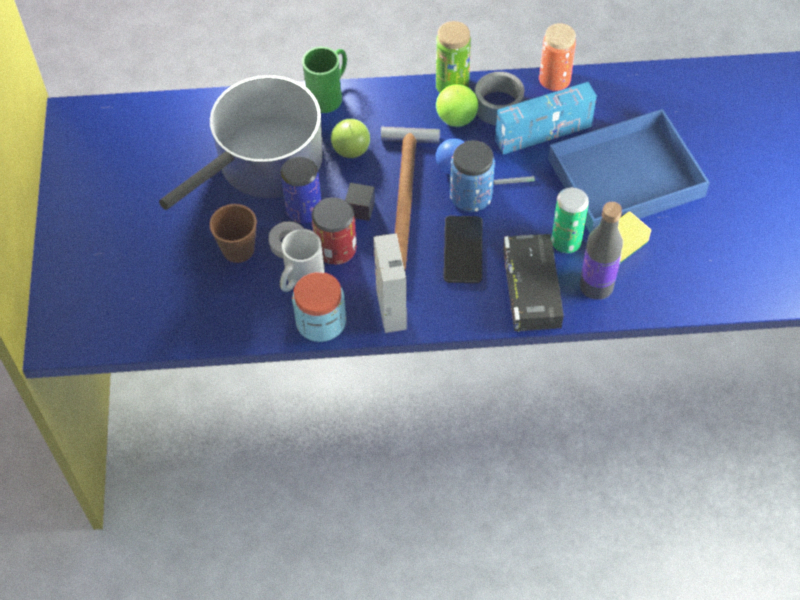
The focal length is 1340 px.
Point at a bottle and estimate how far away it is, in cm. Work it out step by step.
Location: (602, 255)
Edge pixels: (586, 247), (620, 254)
Apparent size = √((620 − 586)² + (254 − 247)²) = 35 px
Real size ≈ 5.8 cm
Depth = focal length × real size / apparent size = 1340 × 5.8 / 35 = 222.1 cm
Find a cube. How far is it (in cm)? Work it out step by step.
Location: (361, 200)
Edge pixels: (357, 218), (362, 185)
Apparent size = √((362 − 357)² + (218 − 185)²) = 33 px
Real size ≈ 6.2 cm
Depth = focal length × real size / apparent size = 1340 × 6.2 / 33 = 251.8 cm
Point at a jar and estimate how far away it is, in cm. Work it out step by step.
Location: (452, 55)
Edge pixels: (453, 21), (453, 84)
Apparent size = 84 − 21 = 63 px
Real size ≈ 12.2 cm
Depth = focal length × real size / apparent size = 1340 × 12.2 / 63 = 259.5 cm
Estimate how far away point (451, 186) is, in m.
2.434
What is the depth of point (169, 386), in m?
3.056
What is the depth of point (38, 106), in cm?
254.0
